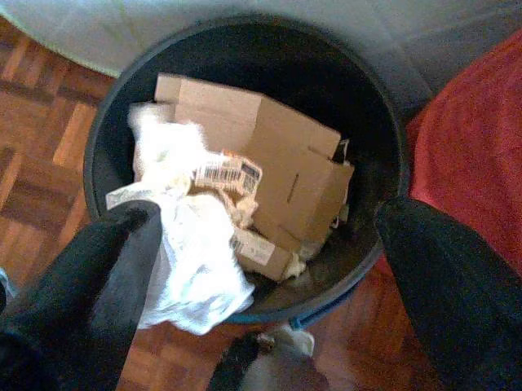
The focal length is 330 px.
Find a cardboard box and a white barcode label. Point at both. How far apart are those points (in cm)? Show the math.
Cardboard box: at (302, 191), depth ~ 38.5 cm
White barcode label: at (249, 244), depth ~ 40.3 cm
Offset across the image ~ 9.1 cm
Depth offset = 40.3 - 38.5 = 1.8 cm
Total distance = sqrt(offset across the image**2 + depth offset**2) = sqrt(9.1**2 + 1.8**2) = 9.3 cm
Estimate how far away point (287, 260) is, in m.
0.41
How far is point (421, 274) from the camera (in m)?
0.08
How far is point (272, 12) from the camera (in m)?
0.33
